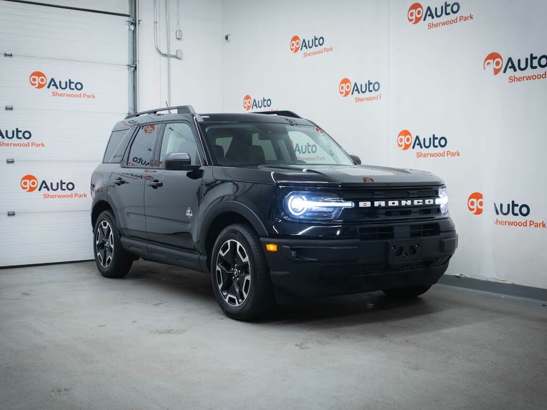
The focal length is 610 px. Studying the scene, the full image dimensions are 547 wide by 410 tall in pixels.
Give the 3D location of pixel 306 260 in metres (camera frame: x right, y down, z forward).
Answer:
(0.26, 0.43, 4.72)

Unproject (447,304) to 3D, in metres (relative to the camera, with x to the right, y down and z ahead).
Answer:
(1.74, 1.00, 6.05)

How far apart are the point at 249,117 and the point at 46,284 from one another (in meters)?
3.36

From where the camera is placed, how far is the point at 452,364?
411 cm

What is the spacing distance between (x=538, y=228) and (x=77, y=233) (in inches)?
261

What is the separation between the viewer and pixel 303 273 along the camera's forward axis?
4.77 meters

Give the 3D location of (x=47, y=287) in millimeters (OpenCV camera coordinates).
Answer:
(-2682, 979, 7180)

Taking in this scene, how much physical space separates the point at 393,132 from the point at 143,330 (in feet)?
14.3

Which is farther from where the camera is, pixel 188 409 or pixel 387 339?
pixel 387 339

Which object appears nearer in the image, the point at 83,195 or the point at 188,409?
the point at 188,409

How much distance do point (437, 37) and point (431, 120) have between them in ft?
3.24

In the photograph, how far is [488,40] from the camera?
6.73 m

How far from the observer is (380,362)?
414 centimetres

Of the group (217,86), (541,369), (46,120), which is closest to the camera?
(541,369)

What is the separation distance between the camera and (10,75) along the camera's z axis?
8836 millimetres

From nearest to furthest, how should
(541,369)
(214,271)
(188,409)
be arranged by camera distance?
1. (188,409)
2. (541,369)
3. (214,271)

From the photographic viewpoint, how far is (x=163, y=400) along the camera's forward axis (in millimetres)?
3438

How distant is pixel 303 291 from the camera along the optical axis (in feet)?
15.9

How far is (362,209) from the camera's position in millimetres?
4914

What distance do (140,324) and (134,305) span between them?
814 mm

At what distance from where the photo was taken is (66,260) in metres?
9.35

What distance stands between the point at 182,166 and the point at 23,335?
2.00m

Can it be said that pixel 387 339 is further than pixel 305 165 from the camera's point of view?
No
